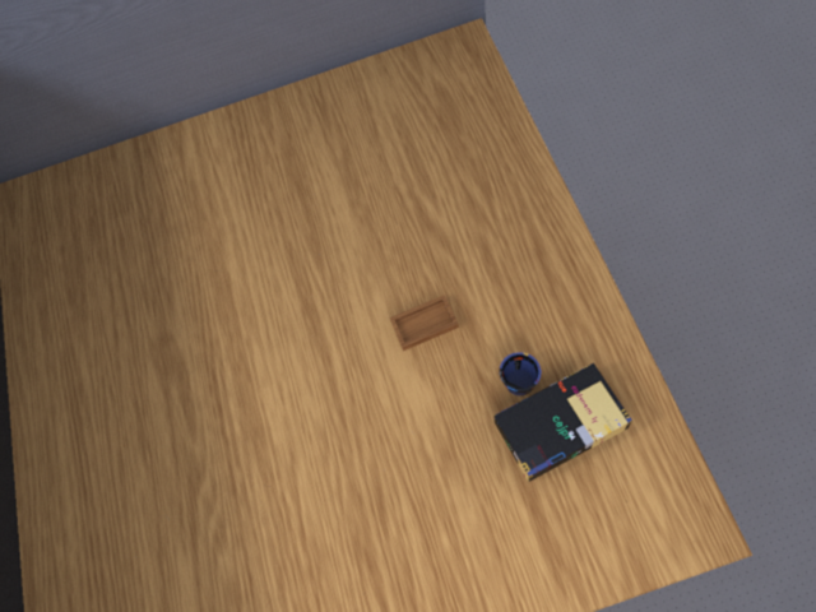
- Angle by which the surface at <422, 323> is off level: 0 deg
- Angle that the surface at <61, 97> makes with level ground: 90 deg
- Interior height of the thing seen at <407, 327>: 0.008 m
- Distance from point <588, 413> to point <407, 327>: 0.271 m
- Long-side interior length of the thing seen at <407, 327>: 0.072 m
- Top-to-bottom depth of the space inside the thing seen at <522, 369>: 0.039 m
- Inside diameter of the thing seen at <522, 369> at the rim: 0.046 m
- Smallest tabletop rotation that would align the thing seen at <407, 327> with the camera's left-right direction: 22 deg
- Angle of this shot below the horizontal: 64 deg
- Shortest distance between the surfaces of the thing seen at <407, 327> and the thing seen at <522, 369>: 0.090 m
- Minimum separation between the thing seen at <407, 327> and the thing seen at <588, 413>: 0.141 m
